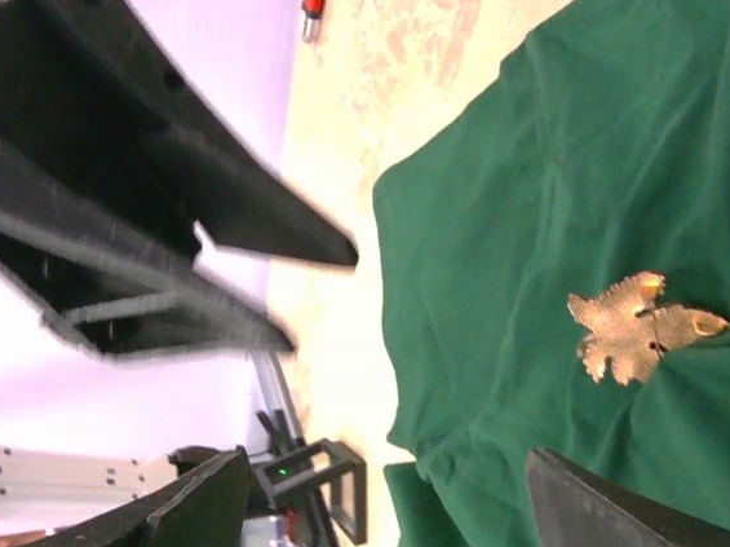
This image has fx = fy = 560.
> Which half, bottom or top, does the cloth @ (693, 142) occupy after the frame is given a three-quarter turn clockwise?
top
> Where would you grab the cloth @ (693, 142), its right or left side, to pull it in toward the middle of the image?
left
